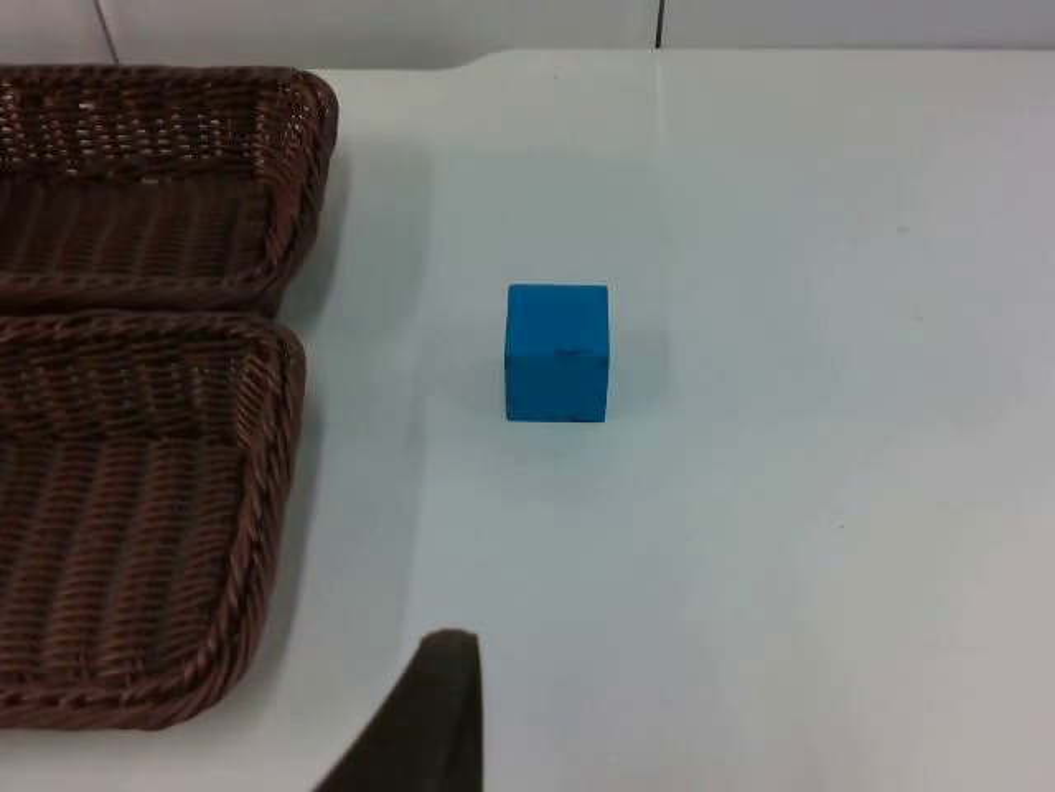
breadth of the plain blue cube at pixel <554, 322> (millimeters): 48
distance camera to the plain blue cube at pixel <554, 322> (millimeters): 475
